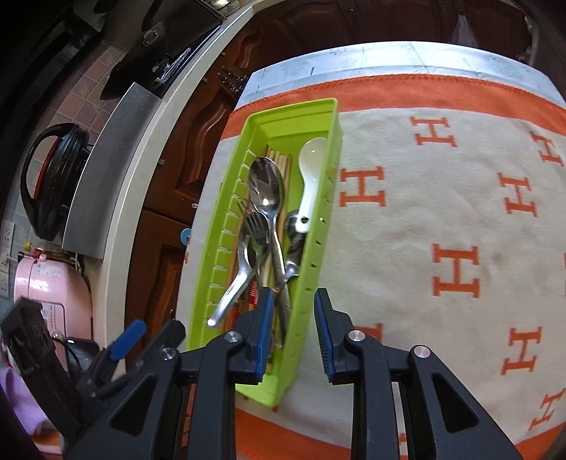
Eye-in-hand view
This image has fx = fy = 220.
Operator: Which is further into the scene, the surface at x=131, y=146 or the surface at x=459, y=116?
Robot: surface at x=131, y=146
Operator: Is the surface at x=258, y=115 less than 33 centimeters away from where the picture was taken?
Robot: yes
Operator: Which is farther away in this picture, the surface at x=172, y=156 or the surface at x=433, y=194?
Robot: surface at x=172, y=156
